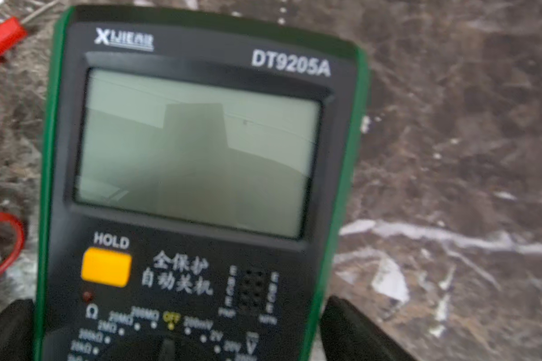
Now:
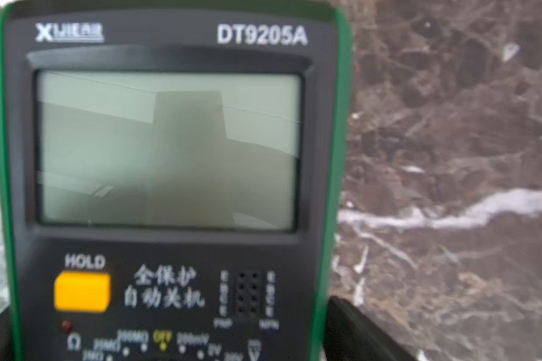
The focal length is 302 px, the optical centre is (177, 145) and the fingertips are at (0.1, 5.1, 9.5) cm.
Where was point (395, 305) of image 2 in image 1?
[477, 324]
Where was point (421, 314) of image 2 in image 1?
[501, 335]
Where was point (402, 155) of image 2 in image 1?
[496, 181]
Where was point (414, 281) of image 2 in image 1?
[497, 302]
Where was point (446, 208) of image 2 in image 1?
[535, 235]
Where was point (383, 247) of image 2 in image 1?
[469, 266]
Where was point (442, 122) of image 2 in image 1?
[537, 154]
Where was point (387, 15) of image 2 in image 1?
[493, 51]
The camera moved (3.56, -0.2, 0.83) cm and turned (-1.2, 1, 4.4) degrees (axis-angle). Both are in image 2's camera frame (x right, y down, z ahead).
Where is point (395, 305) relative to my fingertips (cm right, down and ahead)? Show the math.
In image 1: (477, 324)
Lens distortion: small
Without the rotation = (477, 324) rotated by (1.2, -1, -4.4) degrees = (476, 290)
Shift in x = 476 - 395 = 81 px
Pixels from centre = 476 - 177 = 299 px
Depth = (focal length · move right - pixels from centre · move ahead) / shift = (302 · 3.56 - 299 · 0.83) / 81 = (1075.12 - 248.17) / 81 = 826.95 / 81 = 10.2 cm
Right of the camera ≈ 7.4 cm
Down from the camera ≈ 5.1 cm
Offset = (right, down, depth) - fingertips = (7.4, 5.1, 10.2) - (0.1, 5.1, 9.5) = (7.3, 0.0, 0.7) cm
Would closing now pinch that exact spot? no
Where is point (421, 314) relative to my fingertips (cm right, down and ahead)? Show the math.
In image 1: (501, 335)
Lens distortion: small
Without the rotation = (501, 335) rotated by (1.2, -1, -4.4) degrees = (499, 299)
Shift in x = 499 - 421 = 78 px
Pixels from centre = 499 - 177 = 322 px
Depth = (focal length · move right - pixels from centre · move ahead) / shift = (302 · 3.56 - 322 · 0.83) / 78 = (1075.12 - 267.26) / 78 = 807.86 / 78 = 10.4 cm
Right of the camera ≈ 8.4 cm
Down from the camera ≈ 5.4 cm
Offset = (right, down, depth) - fingertips = (8.4, 5.4, 10.4) - (0.1, 5.1, 9.5) = (8.3, 0.3, 0.9) cm
Would closing now pinch that exact spot? no
